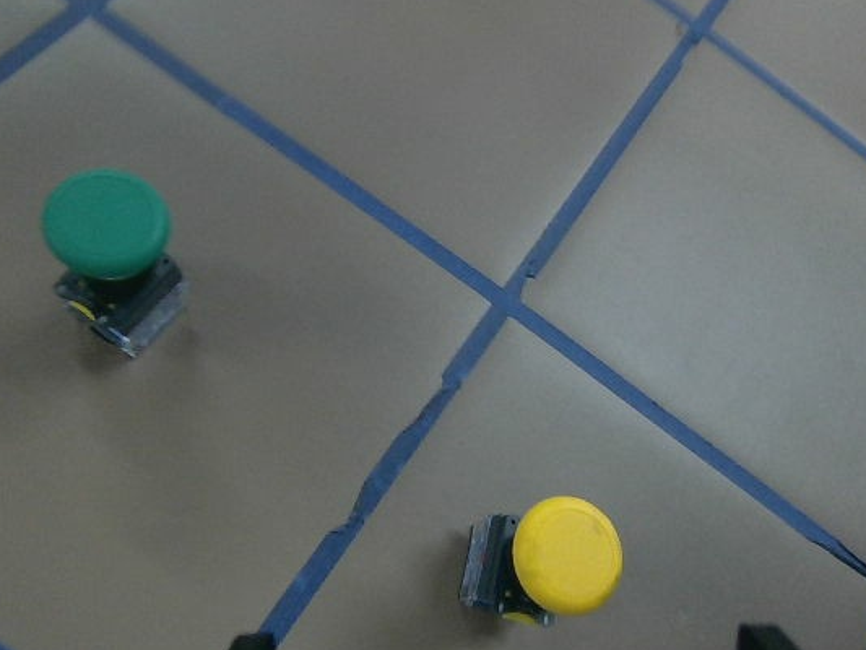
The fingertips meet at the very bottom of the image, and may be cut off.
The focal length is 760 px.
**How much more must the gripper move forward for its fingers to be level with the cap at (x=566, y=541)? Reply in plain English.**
Estimated 8.5 centimetres.

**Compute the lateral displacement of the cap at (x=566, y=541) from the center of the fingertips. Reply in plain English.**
I'd say 2.7 centimetres to the right.

